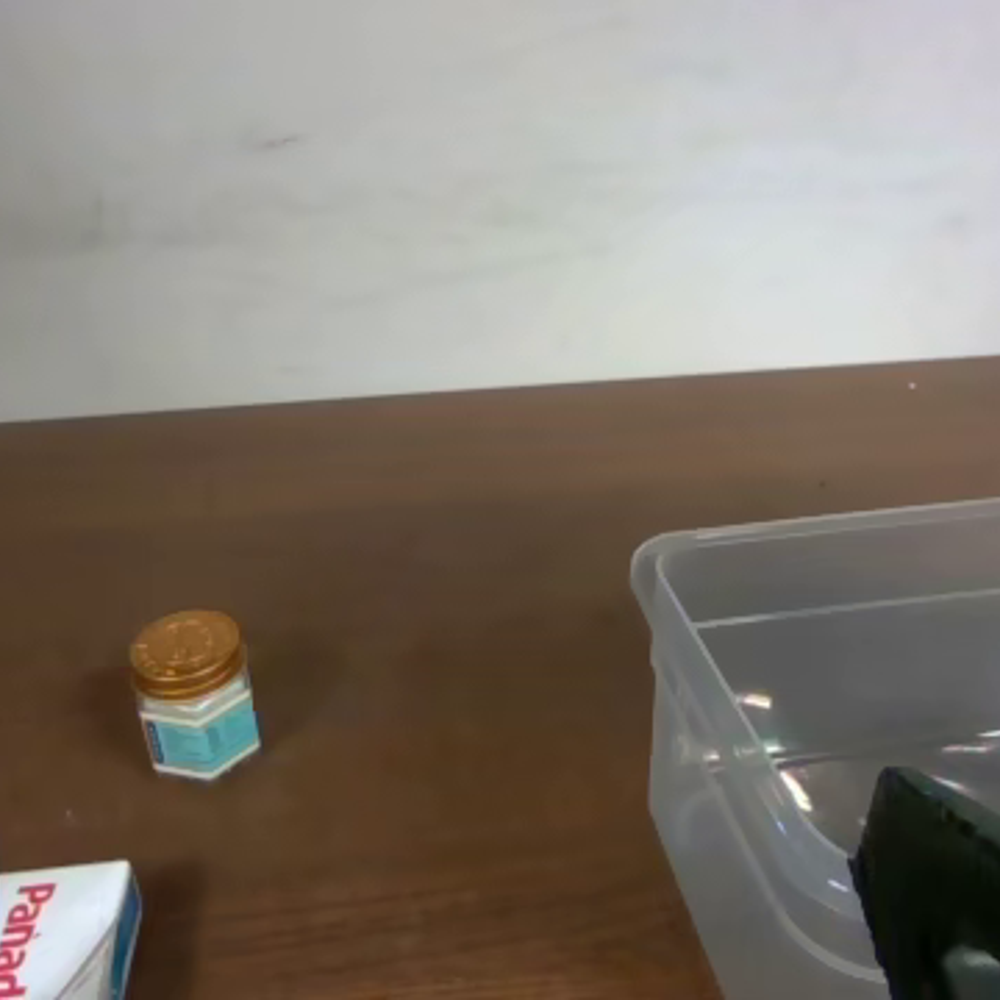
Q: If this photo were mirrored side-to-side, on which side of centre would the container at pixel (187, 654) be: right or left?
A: right
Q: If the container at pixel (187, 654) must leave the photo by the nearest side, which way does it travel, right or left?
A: left
